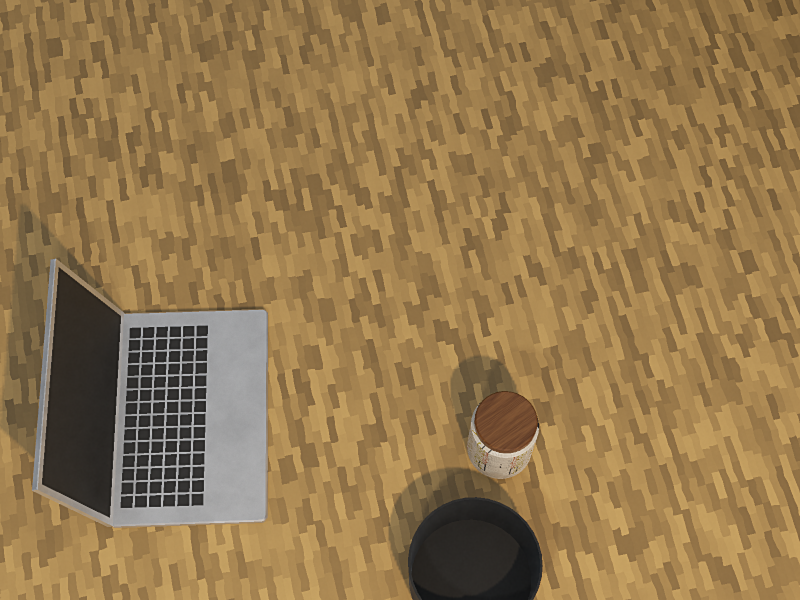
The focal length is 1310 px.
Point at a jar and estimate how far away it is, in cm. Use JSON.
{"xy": [502, 434], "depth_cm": 169.6}
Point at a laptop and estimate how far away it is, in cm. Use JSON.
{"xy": [151, 411], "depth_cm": 182.0}
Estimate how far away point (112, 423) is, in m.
1.80
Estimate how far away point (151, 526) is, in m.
1.76
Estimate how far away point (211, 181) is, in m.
1.98
